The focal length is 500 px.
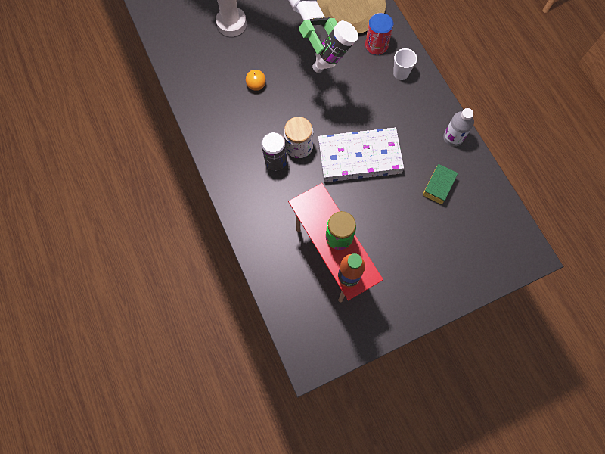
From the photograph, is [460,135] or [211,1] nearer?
[460,135]

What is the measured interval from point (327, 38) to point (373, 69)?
1.202 feet

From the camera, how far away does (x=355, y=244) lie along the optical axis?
1205mm

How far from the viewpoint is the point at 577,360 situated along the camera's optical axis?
2038 millimetres

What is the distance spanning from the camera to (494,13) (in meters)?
2.551

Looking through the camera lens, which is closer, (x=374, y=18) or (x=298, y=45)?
(x=374, y=18)

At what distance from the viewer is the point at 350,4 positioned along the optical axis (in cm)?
163.5

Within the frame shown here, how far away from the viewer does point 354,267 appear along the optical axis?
102.2cm

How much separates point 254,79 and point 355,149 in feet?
1.227

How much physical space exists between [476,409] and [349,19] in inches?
61.22

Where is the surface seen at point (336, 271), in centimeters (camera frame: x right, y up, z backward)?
(8.2, -10.6, -118.5)

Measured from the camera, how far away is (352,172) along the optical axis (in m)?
1.420

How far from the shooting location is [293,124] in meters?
1.389

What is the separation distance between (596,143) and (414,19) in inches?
42.18

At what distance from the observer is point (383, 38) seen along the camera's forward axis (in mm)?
1501

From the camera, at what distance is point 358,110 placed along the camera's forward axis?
4.995ft

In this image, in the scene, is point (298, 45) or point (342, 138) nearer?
point (342, 138)

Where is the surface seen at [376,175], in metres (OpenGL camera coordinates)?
(0.215, 0.151, -1.447)

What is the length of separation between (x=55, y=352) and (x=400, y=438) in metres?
1.457

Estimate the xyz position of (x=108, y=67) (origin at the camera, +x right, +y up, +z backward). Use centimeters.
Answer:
(-97.2, 79.7, -248.2)

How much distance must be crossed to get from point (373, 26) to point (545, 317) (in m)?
1.411
